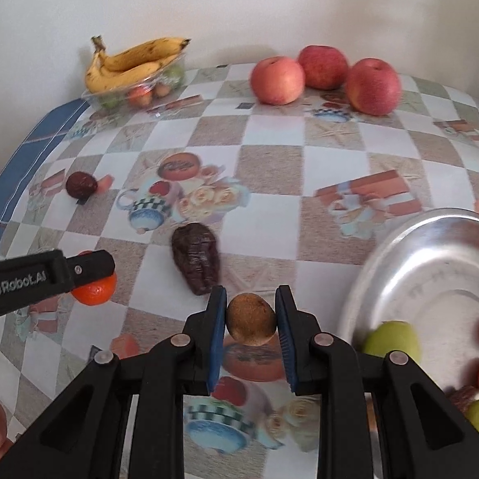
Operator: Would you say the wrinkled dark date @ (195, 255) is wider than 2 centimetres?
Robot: yes
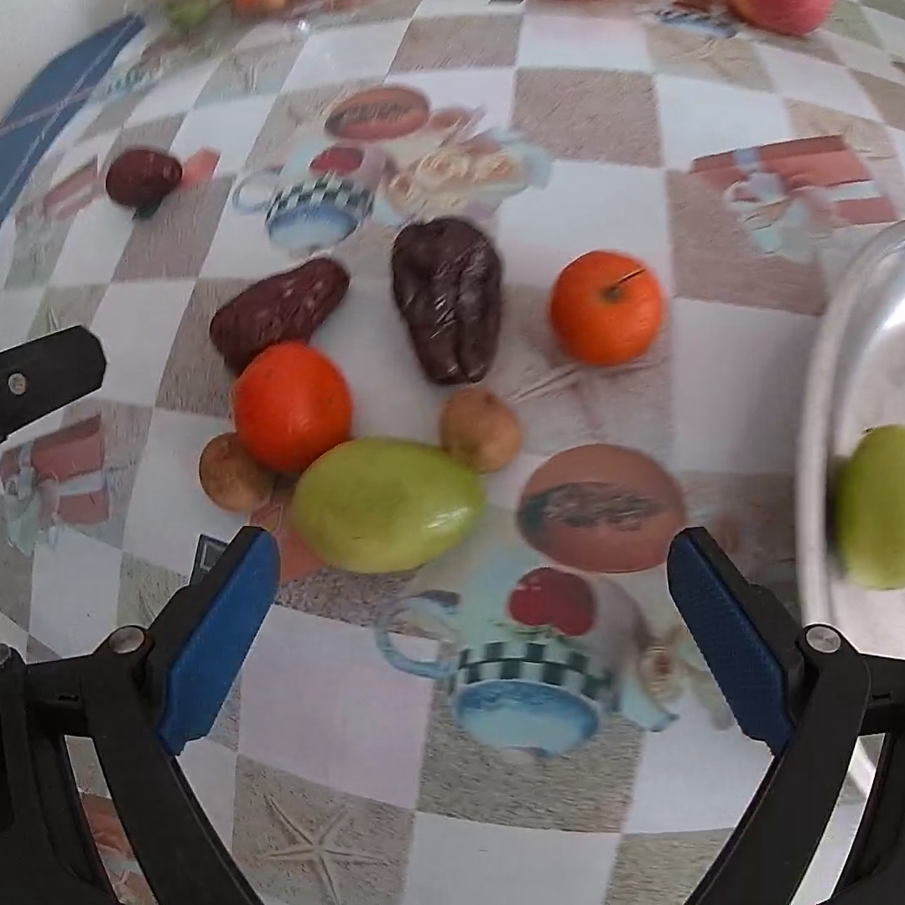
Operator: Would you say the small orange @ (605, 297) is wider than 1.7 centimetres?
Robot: yes
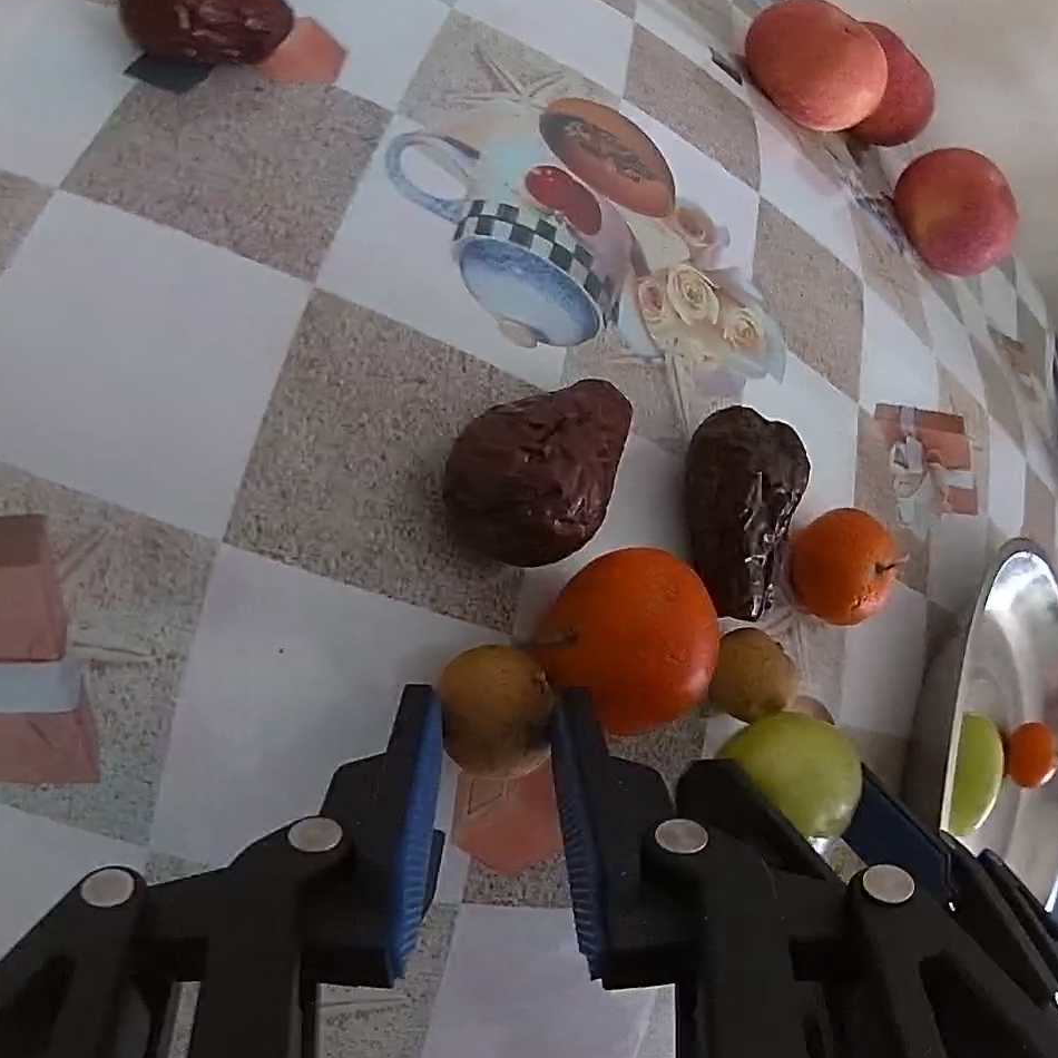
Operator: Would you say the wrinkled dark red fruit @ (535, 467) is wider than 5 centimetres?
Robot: no
